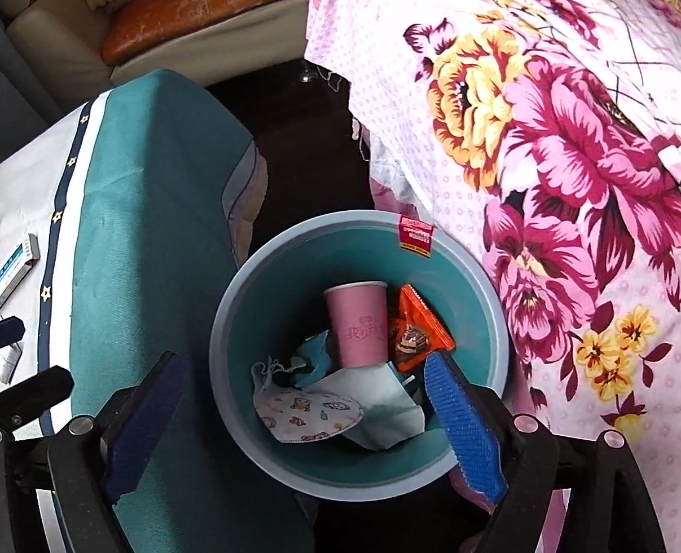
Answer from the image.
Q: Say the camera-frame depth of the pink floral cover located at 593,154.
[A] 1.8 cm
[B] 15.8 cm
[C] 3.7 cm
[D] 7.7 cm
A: [B]
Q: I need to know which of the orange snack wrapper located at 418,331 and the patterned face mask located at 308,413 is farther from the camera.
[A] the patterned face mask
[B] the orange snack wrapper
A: [B]
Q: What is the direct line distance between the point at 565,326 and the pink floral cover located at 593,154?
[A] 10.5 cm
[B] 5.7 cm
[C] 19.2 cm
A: [A]
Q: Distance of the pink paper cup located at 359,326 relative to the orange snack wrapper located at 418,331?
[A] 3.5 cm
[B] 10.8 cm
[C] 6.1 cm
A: [C]
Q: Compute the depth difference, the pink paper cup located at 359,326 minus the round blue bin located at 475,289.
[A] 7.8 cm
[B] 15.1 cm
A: [A]
